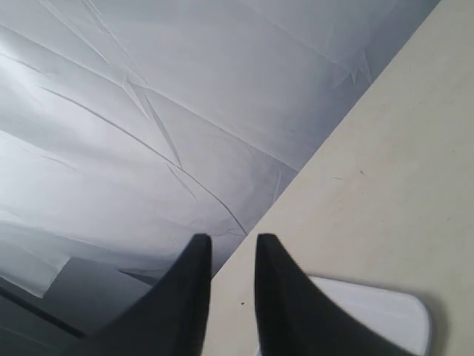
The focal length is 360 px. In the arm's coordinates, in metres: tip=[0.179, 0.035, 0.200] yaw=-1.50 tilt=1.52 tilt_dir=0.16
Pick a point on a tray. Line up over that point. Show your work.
Tray: pixel (396, 315)
Where the gripper would land: right of the picture
Offset right in the picture ≈ -0.085 m
Offset up in the picture ≈ 0.143 m
Picture right, in the arm's axes = (cos(yaw), sin(yaw)) = (cos(-1.50), sin(-1.50)) = (0.071, -0.997)
Picture up, in the arm's axes = (-sin(yaw), cos(yaw)) = (0.997, 0.071)
Move = offset right × picture right + offset up × picture up = -0.085 × (0.071, -0.997) + 0.143 × (0.997, 0.071) = (0.137, 0.095) m
Target = tip + move = (0.179, 0.035) + (0.137, 0.095) = (0.316, 0.130) m
Length of the move = √(0.137² + 0.095²) = 0.167 m
Already lined up (within 0.02 m)? 0.167 ≥ 0.02, so no
